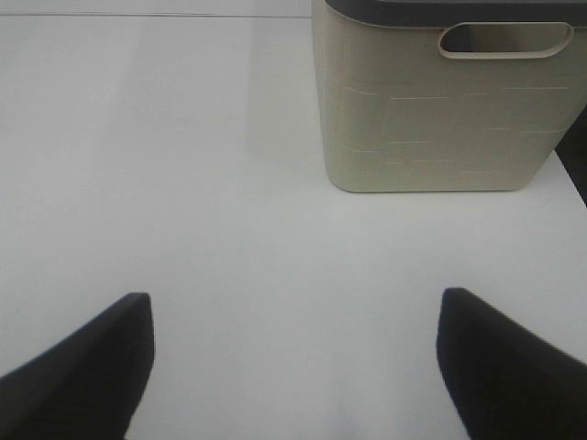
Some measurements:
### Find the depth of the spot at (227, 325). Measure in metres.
0.378m

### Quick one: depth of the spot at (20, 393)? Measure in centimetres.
7.3cm

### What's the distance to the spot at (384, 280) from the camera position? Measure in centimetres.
40.8cm

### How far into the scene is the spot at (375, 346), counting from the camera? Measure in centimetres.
36.9cm

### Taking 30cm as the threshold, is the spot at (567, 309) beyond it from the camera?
yes

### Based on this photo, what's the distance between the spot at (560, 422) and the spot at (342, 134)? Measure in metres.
0.352m

